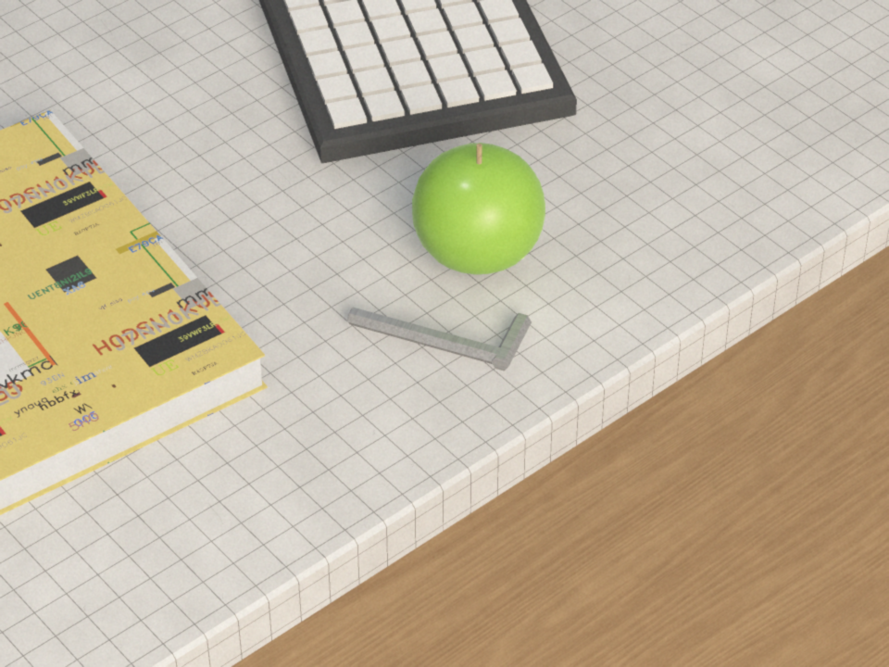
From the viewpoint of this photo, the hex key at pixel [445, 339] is 110.7 centimeters away.
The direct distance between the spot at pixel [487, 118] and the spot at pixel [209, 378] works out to 22.3 centimeters.
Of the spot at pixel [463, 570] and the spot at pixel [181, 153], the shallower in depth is the spot at pixel [181, 153].
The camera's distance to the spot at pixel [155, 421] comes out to 106.9 centimeters.
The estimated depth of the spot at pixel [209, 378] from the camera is 107.1 centimeters.
